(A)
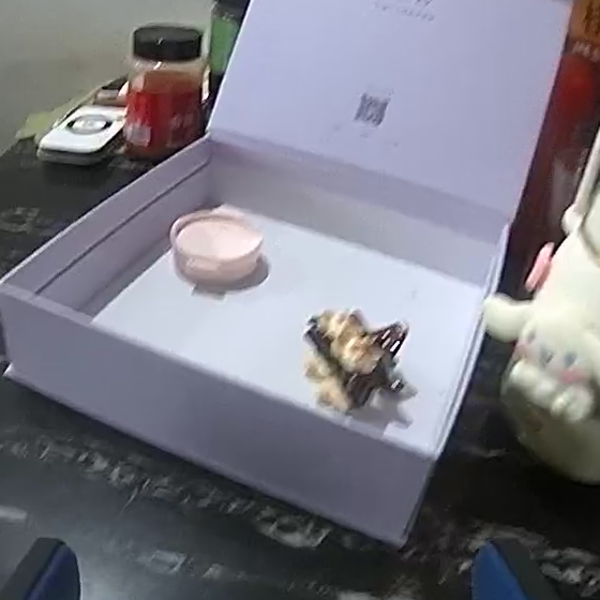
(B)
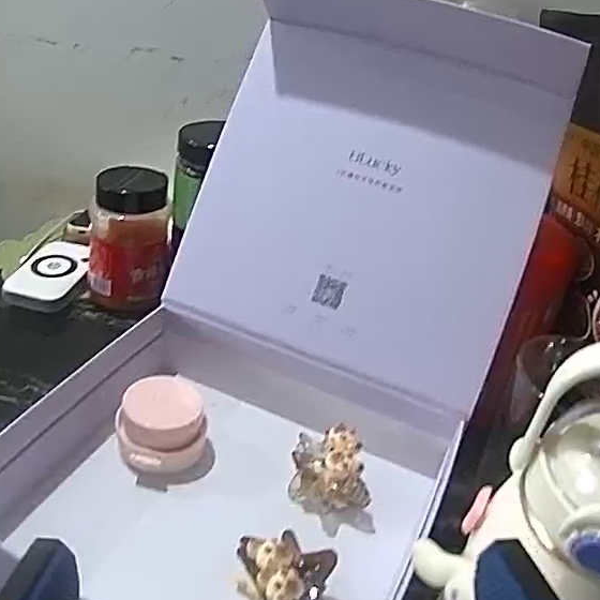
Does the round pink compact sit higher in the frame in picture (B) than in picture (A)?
no
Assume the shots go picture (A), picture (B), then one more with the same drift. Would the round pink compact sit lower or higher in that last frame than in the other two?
lower
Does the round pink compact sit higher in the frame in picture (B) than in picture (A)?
no
